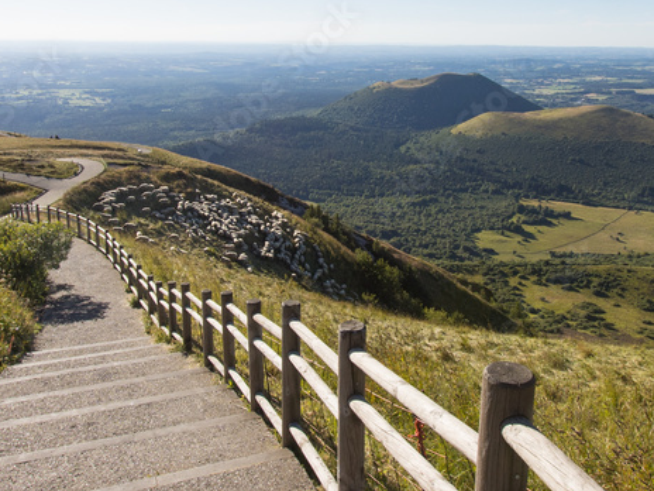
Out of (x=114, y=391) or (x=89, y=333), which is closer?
(x=114, y=391)

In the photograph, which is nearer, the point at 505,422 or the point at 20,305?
the point at 505,422

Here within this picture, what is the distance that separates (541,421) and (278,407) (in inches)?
102

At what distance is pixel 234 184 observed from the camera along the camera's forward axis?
149 ft

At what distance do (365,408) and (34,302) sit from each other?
13.0m

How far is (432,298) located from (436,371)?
2868cm

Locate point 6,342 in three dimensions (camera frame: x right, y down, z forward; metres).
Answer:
(-5.42, 1.68, 10.10)

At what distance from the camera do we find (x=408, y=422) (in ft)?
17.2

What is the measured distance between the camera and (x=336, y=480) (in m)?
4.16

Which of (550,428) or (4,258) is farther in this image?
(4,258)

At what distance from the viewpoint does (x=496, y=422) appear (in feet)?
6.96

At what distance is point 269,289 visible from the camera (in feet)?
62.6

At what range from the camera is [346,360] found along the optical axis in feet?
12.5

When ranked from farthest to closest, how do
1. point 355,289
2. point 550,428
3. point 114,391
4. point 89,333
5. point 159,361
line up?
point 355,289
point 89,333
point 159,361
point 114,391
point 550,428

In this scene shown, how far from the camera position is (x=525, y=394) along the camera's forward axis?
210 cm

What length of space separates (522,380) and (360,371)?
1841 mm

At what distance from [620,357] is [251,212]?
25.5 meters

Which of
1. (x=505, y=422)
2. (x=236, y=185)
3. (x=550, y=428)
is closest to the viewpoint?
(x=505, y=422)

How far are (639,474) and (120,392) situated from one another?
19.8ft

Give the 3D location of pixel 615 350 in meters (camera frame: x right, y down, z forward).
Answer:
(6.39, 2.34, 12.34)

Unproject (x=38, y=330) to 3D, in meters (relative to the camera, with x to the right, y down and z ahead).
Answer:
(-5.95, 1.81, 12.30)

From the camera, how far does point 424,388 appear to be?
19.7ft

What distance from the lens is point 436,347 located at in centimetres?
1101
